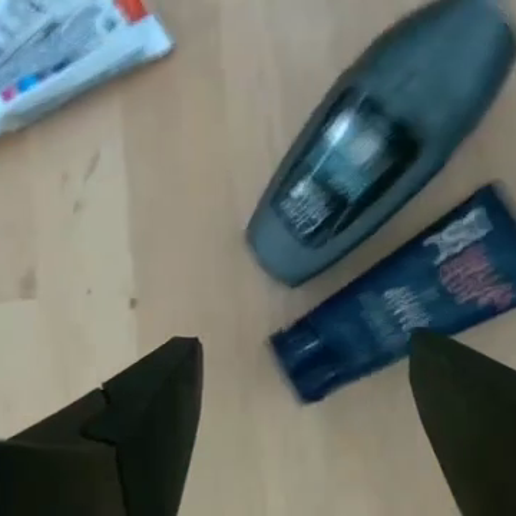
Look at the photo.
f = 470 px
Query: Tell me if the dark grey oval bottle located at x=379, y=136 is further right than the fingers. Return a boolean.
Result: true
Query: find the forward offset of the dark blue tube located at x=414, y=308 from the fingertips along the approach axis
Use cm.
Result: 6.1 centimeters
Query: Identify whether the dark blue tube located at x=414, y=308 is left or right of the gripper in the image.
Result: right
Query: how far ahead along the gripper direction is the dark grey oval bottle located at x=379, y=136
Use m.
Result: 0.063 meters
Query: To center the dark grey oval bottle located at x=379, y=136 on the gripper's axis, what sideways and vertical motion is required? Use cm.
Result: 2.9 centimeters right, 4.2 centimeters up
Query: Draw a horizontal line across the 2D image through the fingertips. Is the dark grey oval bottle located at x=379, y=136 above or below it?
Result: above
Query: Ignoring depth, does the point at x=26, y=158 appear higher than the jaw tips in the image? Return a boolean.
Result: true
